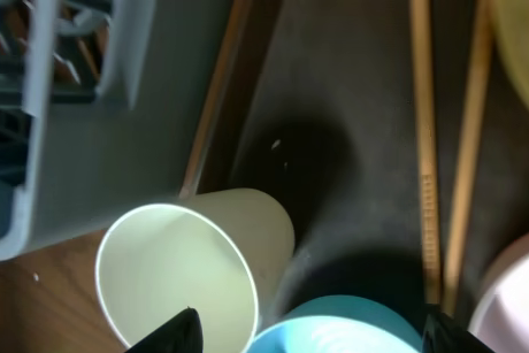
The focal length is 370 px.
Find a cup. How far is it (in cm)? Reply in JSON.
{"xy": [194, 253], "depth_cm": 20.2}
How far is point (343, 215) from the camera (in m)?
0.212
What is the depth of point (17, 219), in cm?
14.2
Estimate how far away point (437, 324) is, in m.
0.085
